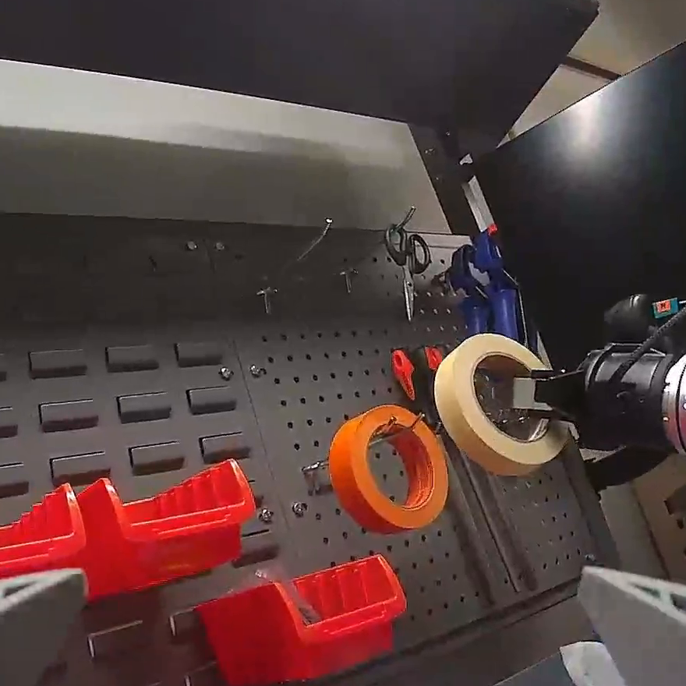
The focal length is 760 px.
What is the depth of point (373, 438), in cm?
72.7
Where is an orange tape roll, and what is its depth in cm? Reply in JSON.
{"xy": [395, 425], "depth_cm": 72.4}
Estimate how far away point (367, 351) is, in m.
0.903
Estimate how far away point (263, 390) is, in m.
0.799
